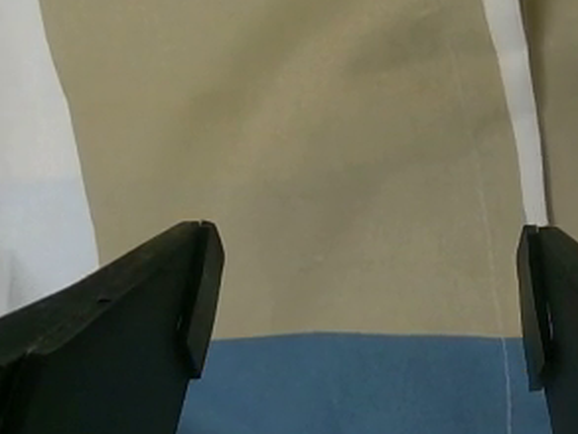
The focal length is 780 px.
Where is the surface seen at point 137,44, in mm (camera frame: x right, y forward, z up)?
(-53, 277, 61)

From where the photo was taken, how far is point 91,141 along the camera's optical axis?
0.30m

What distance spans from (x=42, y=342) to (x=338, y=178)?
167 millimetres

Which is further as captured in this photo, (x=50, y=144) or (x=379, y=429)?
(x=50, y=144)

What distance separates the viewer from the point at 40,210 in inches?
13.06

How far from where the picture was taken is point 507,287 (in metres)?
0.24

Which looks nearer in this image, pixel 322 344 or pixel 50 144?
pixel 322 344

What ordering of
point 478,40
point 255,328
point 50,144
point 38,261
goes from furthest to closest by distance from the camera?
point 38,261, point 50,144, point 255,328, point 478,40

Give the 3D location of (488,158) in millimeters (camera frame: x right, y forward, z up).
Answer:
(60, 227, 17)

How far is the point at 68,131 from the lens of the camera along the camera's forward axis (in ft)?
1.01

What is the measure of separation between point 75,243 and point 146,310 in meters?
0.22

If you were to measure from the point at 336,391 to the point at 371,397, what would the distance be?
0.01 meters

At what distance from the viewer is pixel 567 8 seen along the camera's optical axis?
199mm

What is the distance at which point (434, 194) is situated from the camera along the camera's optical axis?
0.24 meters

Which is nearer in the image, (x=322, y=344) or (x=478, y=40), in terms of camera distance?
(x=478, y=40)

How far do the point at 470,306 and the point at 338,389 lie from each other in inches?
2.47

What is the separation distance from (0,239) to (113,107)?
9.3 cm

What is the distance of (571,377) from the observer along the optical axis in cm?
11.3

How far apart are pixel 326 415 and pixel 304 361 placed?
0.83 inches

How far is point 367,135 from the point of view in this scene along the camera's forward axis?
0.24 metres

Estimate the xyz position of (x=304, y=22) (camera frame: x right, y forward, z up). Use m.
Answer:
(0.005, 0.239, 0.061)

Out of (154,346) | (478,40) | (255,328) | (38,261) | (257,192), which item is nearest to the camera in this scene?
(154,346)

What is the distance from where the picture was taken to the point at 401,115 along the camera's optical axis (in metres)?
0.23
